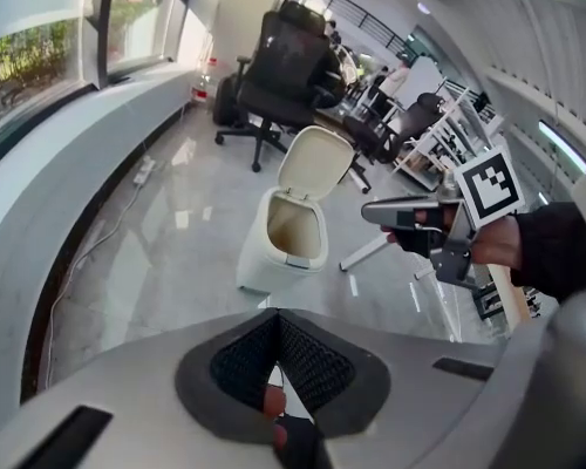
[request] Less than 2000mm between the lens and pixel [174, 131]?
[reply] yes
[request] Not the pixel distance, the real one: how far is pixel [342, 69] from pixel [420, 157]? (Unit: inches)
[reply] 98.7in
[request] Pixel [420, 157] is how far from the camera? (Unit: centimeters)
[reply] 285.9cm
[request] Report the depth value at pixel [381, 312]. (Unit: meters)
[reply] 1.028m
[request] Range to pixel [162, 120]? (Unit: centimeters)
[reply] 86.4cm
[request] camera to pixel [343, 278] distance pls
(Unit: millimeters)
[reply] 1031mm
